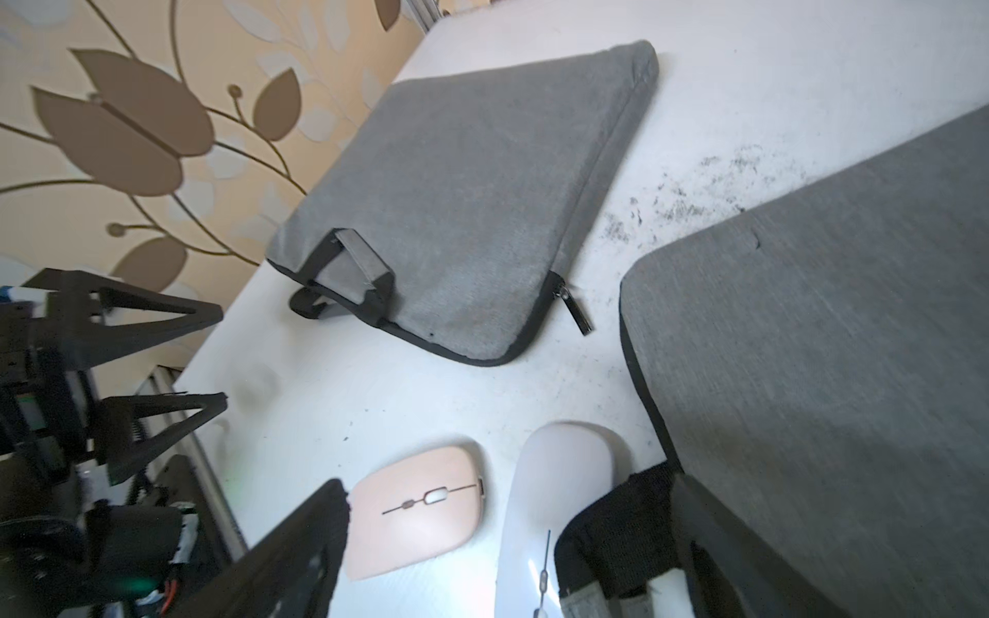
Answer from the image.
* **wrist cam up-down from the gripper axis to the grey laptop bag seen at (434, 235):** 3 millimeters up
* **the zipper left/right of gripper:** right
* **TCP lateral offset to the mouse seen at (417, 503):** 51 millimeters left
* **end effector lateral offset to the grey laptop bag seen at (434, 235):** 56 millimeters left
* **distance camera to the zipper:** 256 millimeters
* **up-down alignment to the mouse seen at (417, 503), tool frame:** 117 millimeters down
